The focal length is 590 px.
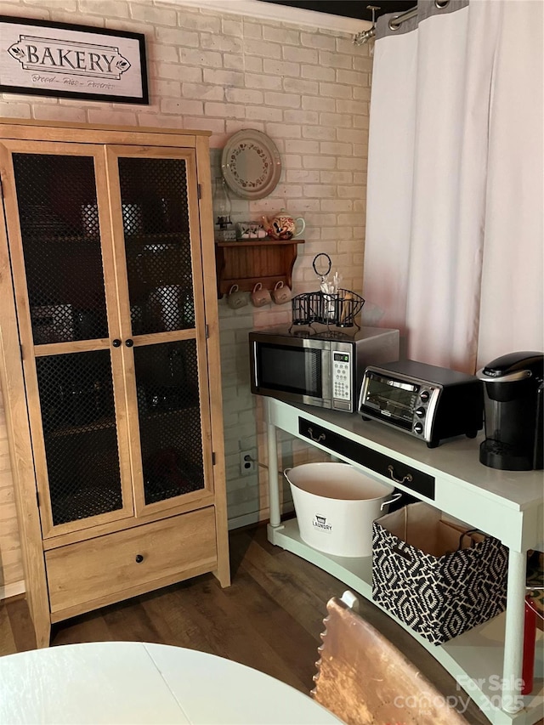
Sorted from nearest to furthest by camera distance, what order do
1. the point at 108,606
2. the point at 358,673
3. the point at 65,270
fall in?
the point at 358,673, the point at 65,270, the point at 108,606

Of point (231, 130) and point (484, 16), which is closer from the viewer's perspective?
point (484, 16)

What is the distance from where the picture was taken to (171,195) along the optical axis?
2.25 m

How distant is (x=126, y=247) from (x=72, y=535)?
1.10 m

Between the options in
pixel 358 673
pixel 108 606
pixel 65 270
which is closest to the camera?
pixel 358 673

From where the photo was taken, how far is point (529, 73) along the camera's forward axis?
2098 mm

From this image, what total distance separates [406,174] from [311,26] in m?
0.86

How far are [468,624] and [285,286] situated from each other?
5.52ft

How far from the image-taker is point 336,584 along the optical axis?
2.58 meters

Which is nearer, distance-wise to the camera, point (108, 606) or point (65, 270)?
point (65, 270)

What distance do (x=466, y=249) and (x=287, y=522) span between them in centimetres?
157

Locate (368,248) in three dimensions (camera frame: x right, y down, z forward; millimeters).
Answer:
(498, -588, 3045)

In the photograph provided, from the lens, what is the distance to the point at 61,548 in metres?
2.22

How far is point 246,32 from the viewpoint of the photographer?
269 cm

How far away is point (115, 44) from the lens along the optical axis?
2383mm

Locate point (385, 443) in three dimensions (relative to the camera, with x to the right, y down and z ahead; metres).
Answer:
(0.40, 0.29, 2.09)

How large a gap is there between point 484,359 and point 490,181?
0.70 metres

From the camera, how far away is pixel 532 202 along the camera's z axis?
2.15 m

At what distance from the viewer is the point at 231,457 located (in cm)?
300

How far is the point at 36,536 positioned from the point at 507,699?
166 cm

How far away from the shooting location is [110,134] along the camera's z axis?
2070 millimetres

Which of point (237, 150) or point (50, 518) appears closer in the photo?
point (50, 518)

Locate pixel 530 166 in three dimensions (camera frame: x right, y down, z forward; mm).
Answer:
(936, -710, 2135)
